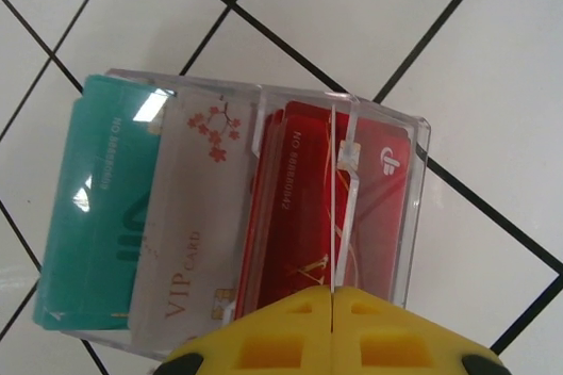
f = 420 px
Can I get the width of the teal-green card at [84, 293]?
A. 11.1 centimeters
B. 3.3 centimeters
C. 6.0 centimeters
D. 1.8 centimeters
B
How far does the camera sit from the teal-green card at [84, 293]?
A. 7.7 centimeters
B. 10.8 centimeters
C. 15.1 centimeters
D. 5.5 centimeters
C
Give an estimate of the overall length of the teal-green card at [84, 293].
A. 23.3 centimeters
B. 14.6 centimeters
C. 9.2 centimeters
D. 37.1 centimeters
C
